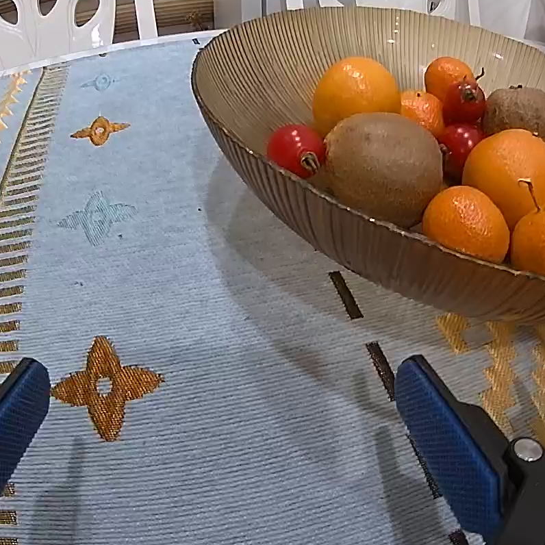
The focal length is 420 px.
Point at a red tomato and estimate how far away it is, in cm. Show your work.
Position in the image: (296, 148)
Edge pixels: (272, 134), (323, 162)
Apparent span = sqrt((323 - 272)^2 + (162 - 134)^2) = 58 px
Actual span: about 2.7 cm
Distance from the camera = focal length * actual span / apparent span = 420 * 2.7 / 58 = 19.6 cm
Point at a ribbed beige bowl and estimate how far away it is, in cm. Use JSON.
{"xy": [255, 77], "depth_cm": 23.2}
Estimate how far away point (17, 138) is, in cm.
29.9
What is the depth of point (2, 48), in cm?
52.4
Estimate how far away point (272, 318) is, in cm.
16.9
